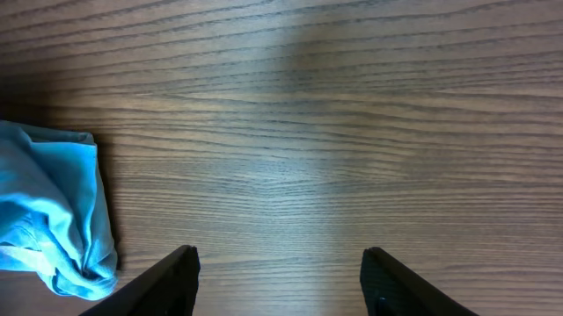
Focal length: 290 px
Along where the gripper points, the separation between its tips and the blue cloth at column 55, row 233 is 0.102 metres.
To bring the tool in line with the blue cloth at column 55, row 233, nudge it left.
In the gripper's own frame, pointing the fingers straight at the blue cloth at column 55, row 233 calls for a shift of 0.174 metres left and 0.074 metres down.
